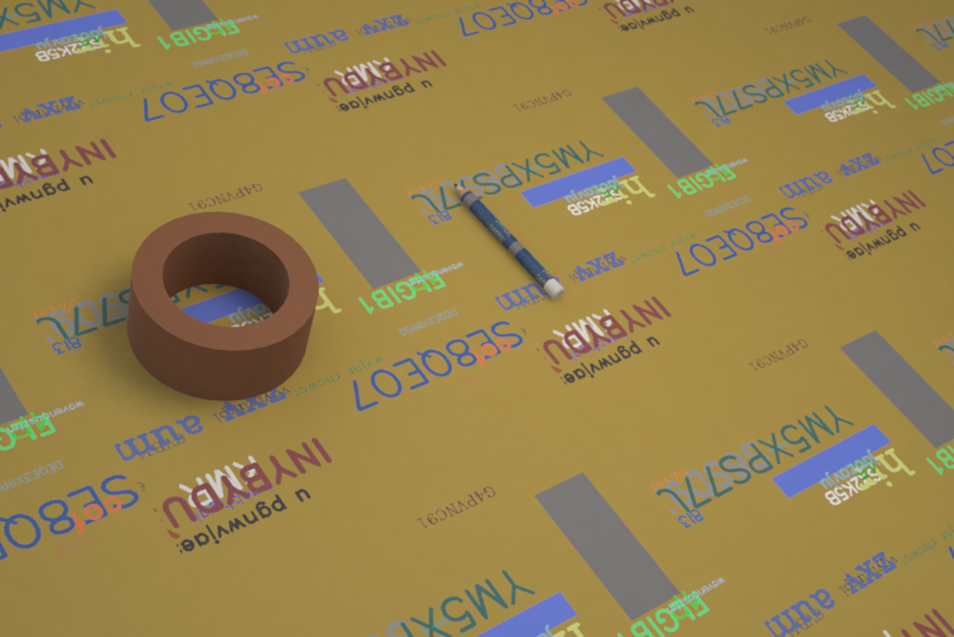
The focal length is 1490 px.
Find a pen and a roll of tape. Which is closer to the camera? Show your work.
Pen: at (510, 243), depth ≈ 103.0 cm
Roll of tape: at (212, 348), depth ≈ 86.0 cm
Depths: 86.0 < 103.0
Closer to the camera: roll of tape
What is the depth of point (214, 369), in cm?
87.4
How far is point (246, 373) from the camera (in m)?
0.882
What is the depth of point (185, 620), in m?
0.797
